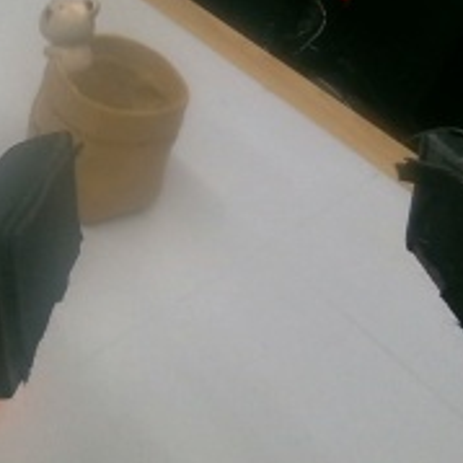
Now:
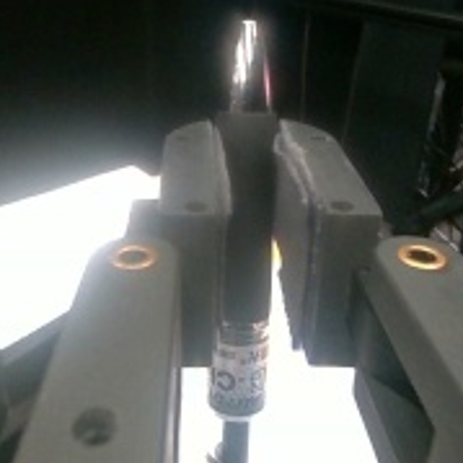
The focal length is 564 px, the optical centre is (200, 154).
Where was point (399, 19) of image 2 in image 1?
out of view
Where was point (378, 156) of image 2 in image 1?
[235, 4]
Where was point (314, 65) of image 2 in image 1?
out of view
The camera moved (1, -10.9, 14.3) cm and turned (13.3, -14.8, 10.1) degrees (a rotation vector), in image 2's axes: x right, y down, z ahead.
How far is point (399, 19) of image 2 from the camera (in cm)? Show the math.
Same point in image 1: out of view, so can't triangulate
Estimated depth ≈ 107.4 cm
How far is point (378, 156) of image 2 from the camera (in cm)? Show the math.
Same point in image 1: (235, 4)
Lens distortion: small
Without the rotation = (235, 4) rotated by (-13.3, 14.8, -10.1) degrees = (367, 118)
Disparity in y = 118 − 156 = -38 px
Pixels from centre = 118 − 154 = -36 px
Depth = (focal length × move down − pixels from centre × move ahead) ÷ disparity = (564 × (-10.9) − (-36) × 14.3) ÷ (-38) = (-6147.6 − (-514.8)) ÷ (-38) = -5632.8 ÷ (-38) = 148.2 cm
